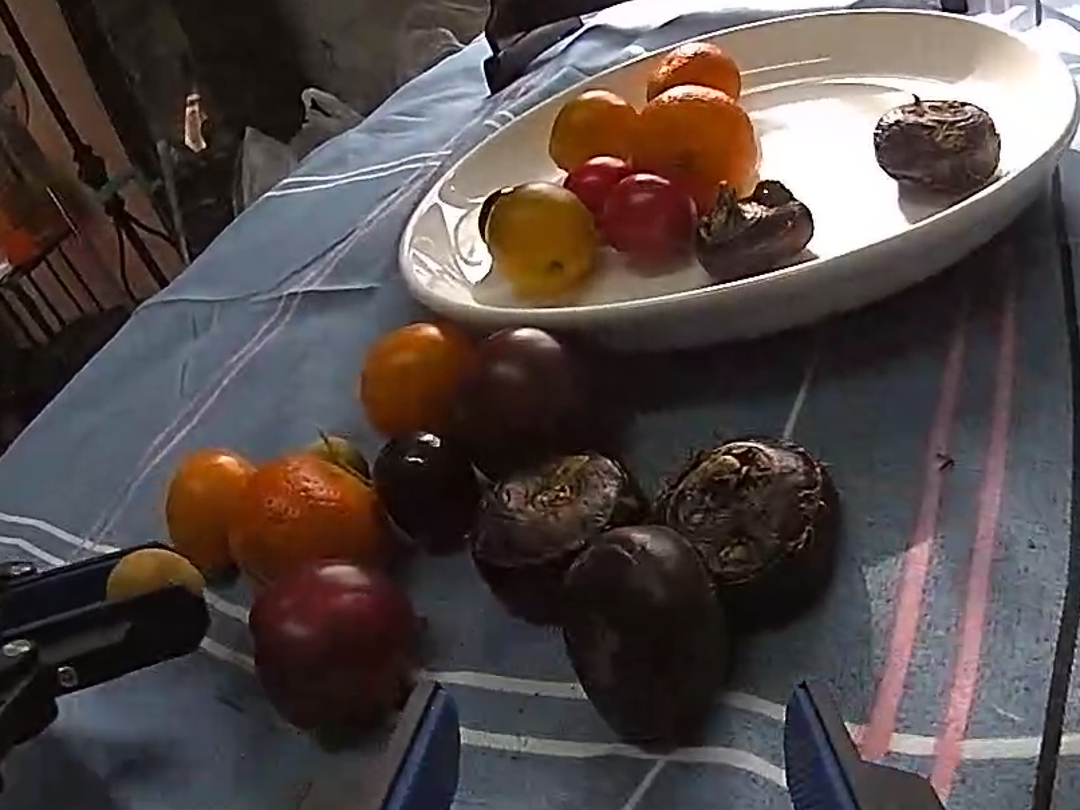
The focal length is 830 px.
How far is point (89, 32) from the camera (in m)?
1.448
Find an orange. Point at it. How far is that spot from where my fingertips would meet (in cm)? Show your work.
Where the fingertips would meet: pixel (631, 719), depth ≈ 12.9 cm
Orange: pixel (414, 369), depth ≈ 23.4 cm
Ahead = object depth − fingertip depth = 23.4 − 12.9 = 10.5 cm
Right of the fingertips ≈ -6.2 cm
Down from the fingertips ≈ -7.2 cm
Straight-line distance = √(ahead² + right² + down²) = √(10.5² + (-6.2)² + (-7.2)²) = 14.2 cm
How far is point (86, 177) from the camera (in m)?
1.834
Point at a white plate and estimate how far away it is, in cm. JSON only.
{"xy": [823, 78], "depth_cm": 34.0}
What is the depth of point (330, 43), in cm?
146.9
